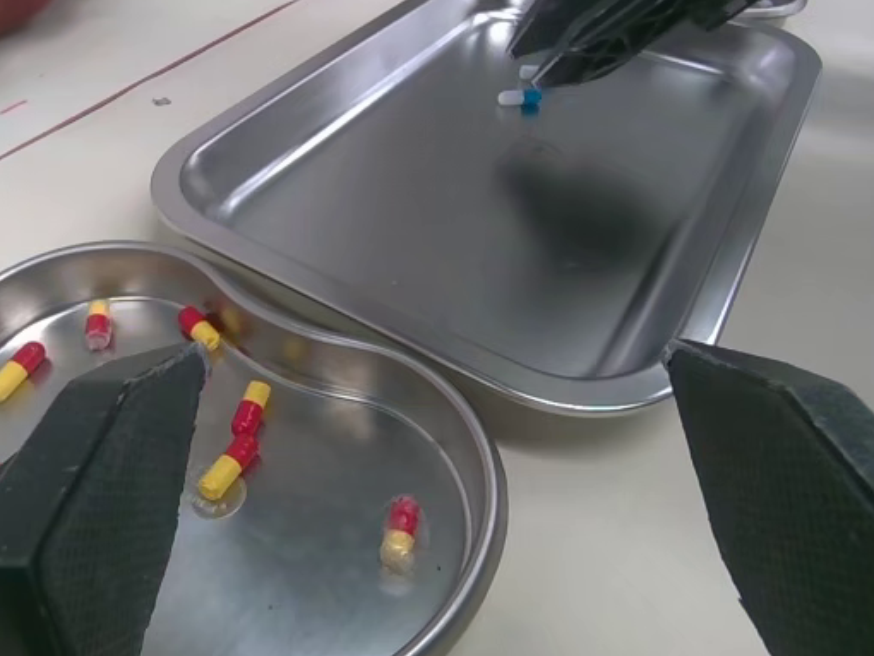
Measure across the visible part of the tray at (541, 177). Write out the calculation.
True span ~ 20.9 cm
Edge pixels: (283, 78), (748, 257)
Apparent span = sqrt((748 - 283)**2 + (257 - 78)**2) = 498 px
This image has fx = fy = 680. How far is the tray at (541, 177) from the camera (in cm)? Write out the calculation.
Depth = focal length * true span / apparent span = 680 * 20.9 / 498 = 28.5 cm
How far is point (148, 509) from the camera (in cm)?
7.8
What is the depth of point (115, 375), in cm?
7.9
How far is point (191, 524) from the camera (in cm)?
18.0
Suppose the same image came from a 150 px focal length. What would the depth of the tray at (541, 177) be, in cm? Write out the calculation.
Depth = focal length * true span / apparent span = 150 * 20.9 / 498 = 6.3 cm
